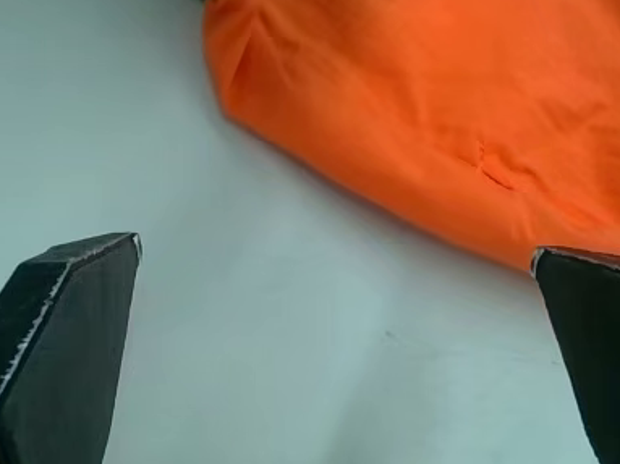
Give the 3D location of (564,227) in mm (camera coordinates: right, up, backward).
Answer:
(64, 1, -162)

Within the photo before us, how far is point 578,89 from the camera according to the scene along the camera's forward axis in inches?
7.64

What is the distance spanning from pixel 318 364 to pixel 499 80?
0.099m

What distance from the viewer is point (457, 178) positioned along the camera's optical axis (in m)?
0.170

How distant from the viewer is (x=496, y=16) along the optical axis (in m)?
0.196

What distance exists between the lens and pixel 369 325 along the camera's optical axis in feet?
0.554

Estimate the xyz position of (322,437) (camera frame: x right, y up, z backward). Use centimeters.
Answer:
(0.3, -4.9, -15.3)

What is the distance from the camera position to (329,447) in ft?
0.500

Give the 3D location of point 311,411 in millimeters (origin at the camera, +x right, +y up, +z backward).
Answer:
(0, -43, -154)

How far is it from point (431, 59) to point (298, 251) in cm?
6.8

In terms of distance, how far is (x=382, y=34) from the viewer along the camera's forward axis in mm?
179

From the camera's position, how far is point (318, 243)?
0.173m

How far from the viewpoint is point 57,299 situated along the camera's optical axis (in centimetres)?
6.8

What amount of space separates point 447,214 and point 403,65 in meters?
0.044

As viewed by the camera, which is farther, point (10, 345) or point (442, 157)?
point (442, 157)

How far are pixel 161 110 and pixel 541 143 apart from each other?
10.8 centimetres

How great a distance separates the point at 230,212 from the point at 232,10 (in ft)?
0.175

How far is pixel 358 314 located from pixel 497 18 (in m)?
0.102

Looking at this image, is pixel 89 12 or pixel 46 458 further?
pixel 89 12

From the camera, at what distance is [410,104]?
177 mm

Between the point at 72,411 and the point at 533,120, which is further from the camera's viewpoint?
the point at 533,120
